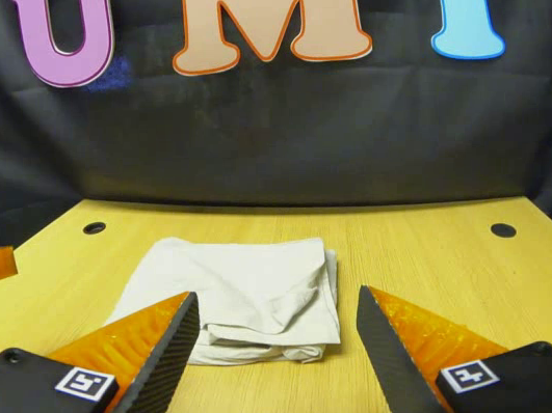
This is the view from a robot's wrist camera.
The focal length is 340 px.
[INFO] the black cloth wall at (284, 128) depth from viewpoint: 622 mm.
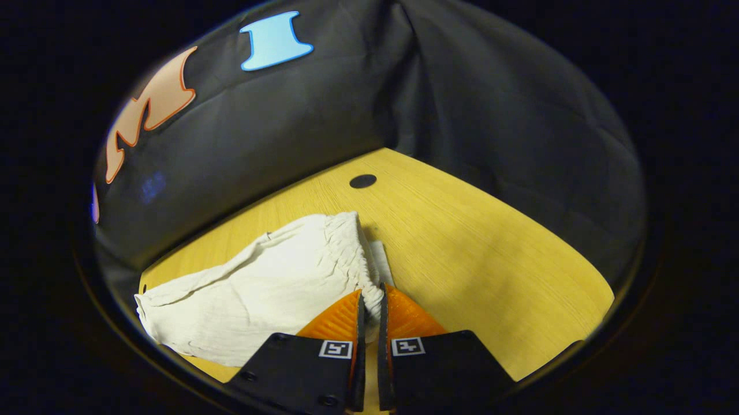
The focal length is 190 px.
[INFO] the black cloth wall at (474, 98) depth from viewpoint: 373 mm.
